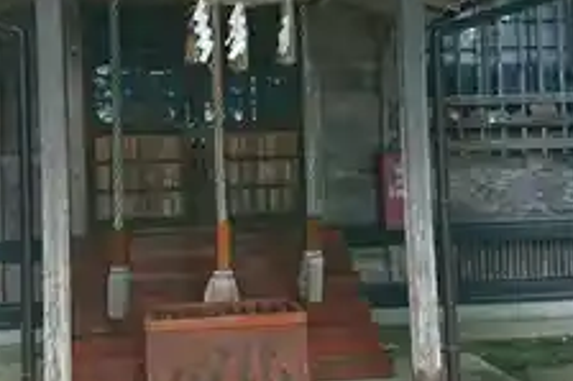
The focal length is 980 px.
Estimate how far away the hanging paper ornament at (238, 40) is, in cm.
460.5
